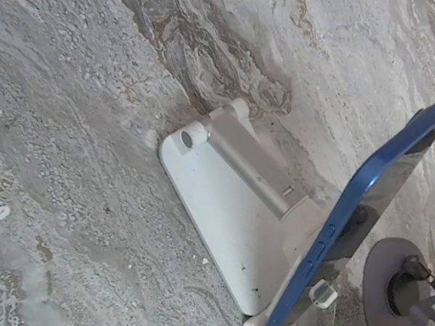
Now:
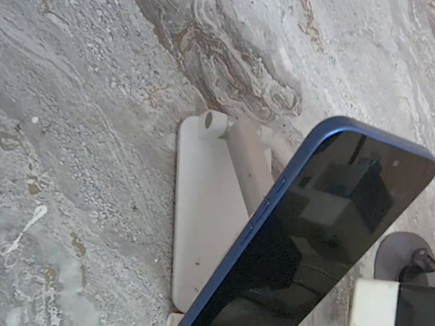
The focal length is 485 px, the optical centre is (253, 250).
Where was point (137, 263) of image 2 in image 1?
[108, 269]
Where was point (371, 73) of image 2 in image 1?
[366, 71]
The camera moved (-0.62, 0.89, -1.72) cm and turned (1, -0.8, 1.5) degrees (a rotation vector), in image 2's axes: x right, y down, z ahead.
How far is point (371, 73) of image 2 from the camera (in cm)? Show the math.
Match in image 1: (366, 71)
Lens distortion: small, but non-square pixels can throw off triangulation
Estimated depth ≈ 40.3 cm
